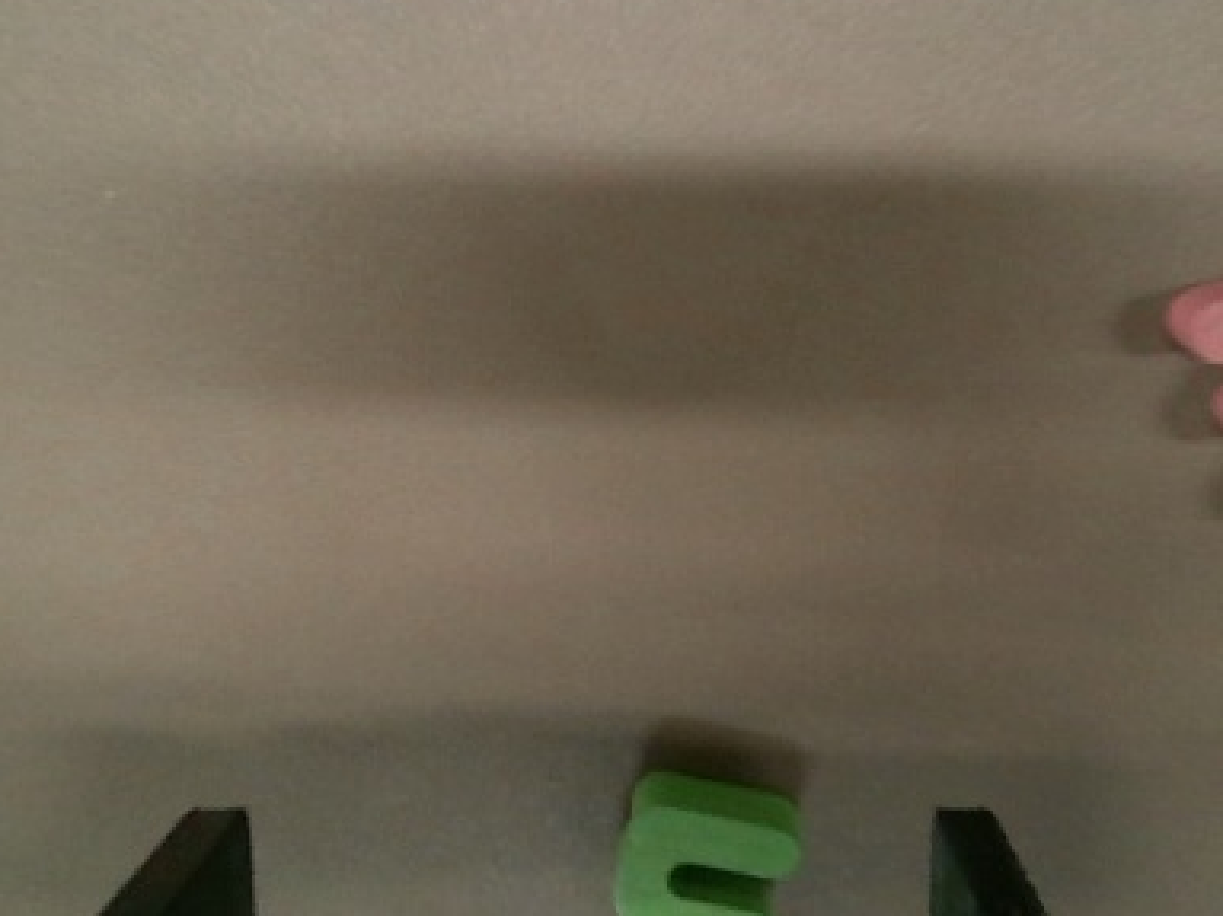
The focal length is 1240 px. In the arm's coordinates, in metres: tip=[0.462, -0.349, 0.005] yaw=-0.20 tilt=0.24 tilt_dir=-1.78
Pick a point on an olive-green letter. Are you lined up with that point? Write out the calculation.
Olive-green letter: pixel (707, 860)
Going straight down, the gripper lands at: (598, 784)
Error right in the image ≈ 0.015 m
Error up in the image ≈ -0.006 m
Image right, in the arm's axes = (cos(yaw), sin(yaw)) = (cos(-0.20), sin(-0.20)) = (0.980, -0.199)
Image up, in the arm's axes = (-sin(yaw), cos(yaw)) = (0.199, 0.980)
Move = error right * image right + error up * image up = 0.015 * (0.980, -0.199) + (-0.006) * (0.199, 0.980) = (0.014, -0.009) m
Goal = tip + move = (0.462, -0.349) + (0.014, -0.009) = (0.476, -0.358) m
Length of the move = sqrt(0.014^2 + (-0.009)^2) = 0.017 m
Lined up (within 0.02 m)? 0.017 < 0.02, so yes
